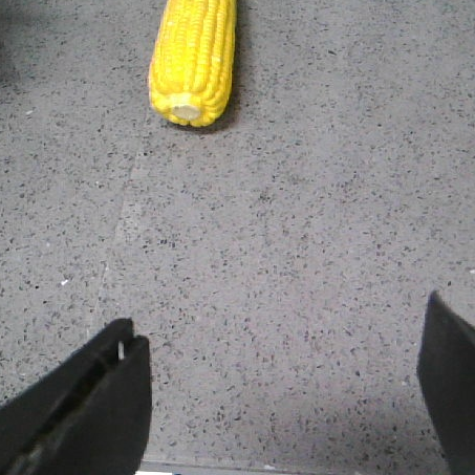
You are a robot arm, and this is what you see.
**Question:** Along the approach direction, how far is the corn past the fingertips? Round it. Tell me briefly.
**Answer:** 22 centimetres ahead.

**Question:** In the picture from the camera on the wrist, what's the up/down difference between the corn and the gripper's direction line? Round it. Answer in a sentence.
**Answer:** Go 5 centimetres up.

**Question:** From the wrist camera view, is the corn on the gripper's left side? Yes or no?
**Answer:** Yes

